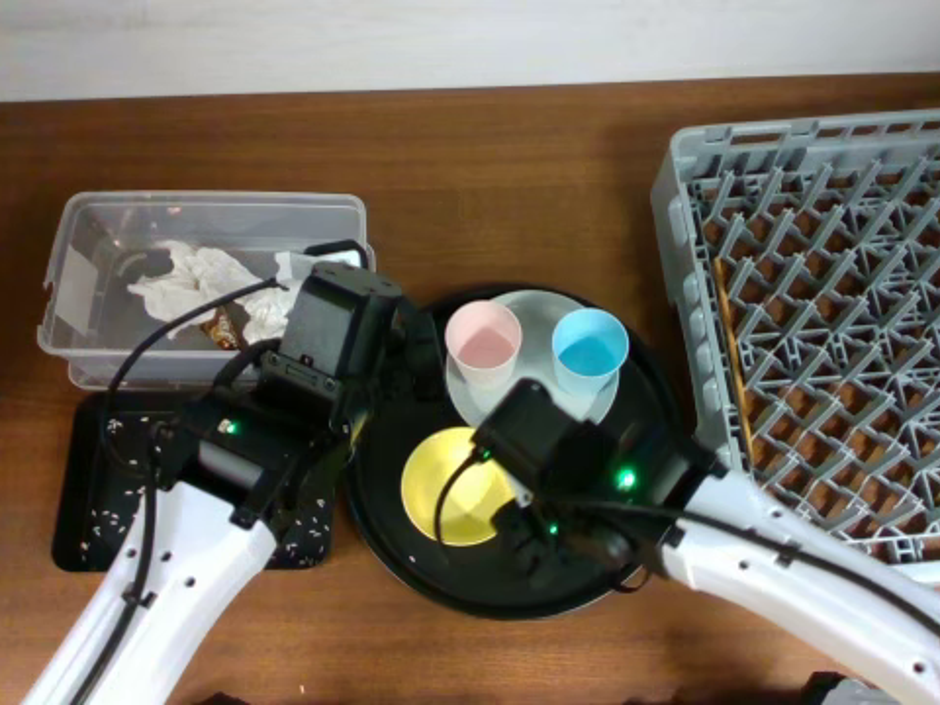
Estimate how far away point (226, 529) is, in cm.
45.0
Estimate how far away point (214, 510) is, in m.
0.454
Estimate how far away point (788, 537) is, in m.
0.474
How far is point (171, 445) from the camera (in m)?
0.470
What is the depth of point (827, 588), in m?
0.454
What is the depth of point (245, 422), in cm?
47.8
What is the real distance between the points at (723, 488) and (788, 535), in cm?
4.3
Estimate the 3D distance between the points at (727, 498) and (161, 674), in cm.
30.6
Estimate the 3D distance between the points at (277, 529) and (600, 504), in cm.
18.1
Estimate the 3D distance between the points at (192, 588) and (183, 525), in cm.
3.2
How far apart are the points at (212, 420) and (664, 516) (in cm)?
25.2
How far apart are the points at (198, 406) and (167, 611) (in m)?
0.108
